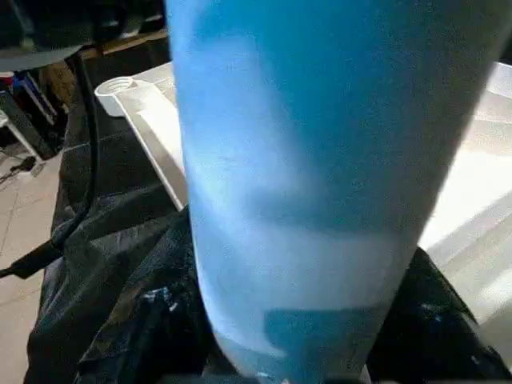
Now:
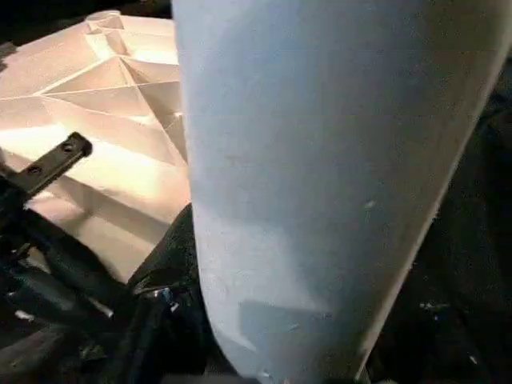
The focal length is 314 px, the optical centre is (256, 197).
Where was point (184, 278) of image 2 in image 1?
on the gripper
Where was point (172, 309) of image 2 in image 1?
on the gripper
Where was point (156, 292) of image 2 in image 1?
on the gripper
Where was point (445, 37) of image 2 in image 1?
on the gripper
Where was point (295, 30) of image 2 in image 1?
out of view
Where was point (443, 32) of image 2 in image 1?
on the gripper
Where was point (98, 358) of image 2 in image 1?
on the gripper
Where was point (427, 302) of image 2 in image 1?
on the gripper
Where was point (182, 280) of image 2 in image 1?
on the gripper
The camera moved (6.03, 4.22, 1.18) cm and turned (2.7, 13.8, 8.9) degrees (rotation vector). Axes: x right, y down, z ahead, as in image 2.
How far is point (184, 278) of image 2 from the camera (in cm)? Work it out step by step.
Same point in image 1: it moves with the camera, so can't triangulate
Depth ~ 7.1 cm
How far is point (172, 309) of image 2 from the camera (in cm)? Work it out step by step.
Same point in image 1: it moves with the camera, so can't triangulate
Depth ~ 6.9 cm
